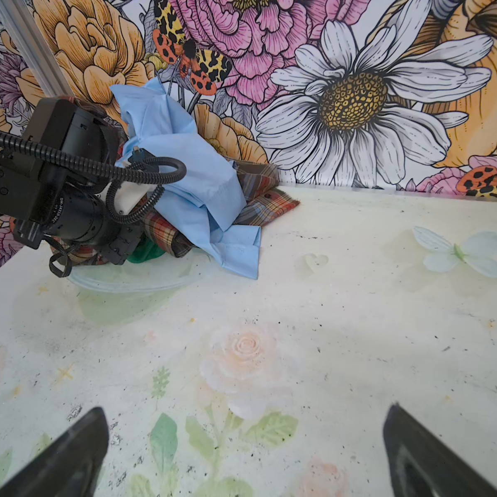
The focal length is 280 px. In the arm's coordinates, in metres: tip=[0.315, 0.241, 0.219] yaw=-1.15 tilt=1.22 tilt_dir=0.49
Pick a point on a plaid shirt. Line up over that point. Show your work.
Plaid shirt: at (166, 230)
Spot straight below the gripper: (287, 494)
Gap right in the picture ≈ -0.144 m
Gap up in the picture ≈ 0.295 m
Picture right, in the arm's axes = (cos(yaw), sin(yaw)) = (cos(-1.15), sin(-1.15)) = (0.408, -0.913)
Picture up, in the arm's axes = (-sin(yaw), cos(yaw)) = (0.913, 0.408)
Move = gap right × picture right + gap up × picture up = -0.144 × (0.408, -0.913) + 0.295 × (0.913, 0.408) = (0.211, 0.252) m
New position = tip + move = (0.315, 0.241) + (0.211, 0.252) = (0.526, 0.493) m
Length of the move = √(0.211² + 0.252²) = 0.329 m
Already lined up (within 0.02 m)? 0.329 ≥ 0.02, so no
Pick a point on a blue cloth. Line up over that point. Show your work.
Blue cloth: at (195, 189)
Spot straight below the gripper: (287, 494)
Gap right in the picture ≈ -0.095 m
Gap up in the picture ≈ 0.341 m
Picture right, in the arm's axes = (cos(yaw), sin(yaw)) = (cos(-1.15), sin(-1.15)) = (0.408, -0.913)
Picture up, in the arm's axes = (-sin(yaw), cos(yaw)) = (0.913, 0.408)
Move = gap right × picture right + gap up × picture up = -0.095 × (0.408, -0.913) + 0.341 × (0.913, 0.408) = (0.273, 0.226) m
New position = tip + move = (0.315, 0.241) + (0.273, 0.226) = (0.588, 0.467) m
Length of the move = √(0.273² + 0.226²) = 0.354 m
Already lined up (within 0.02 m)? 0.354 ≥ 0.02, so no
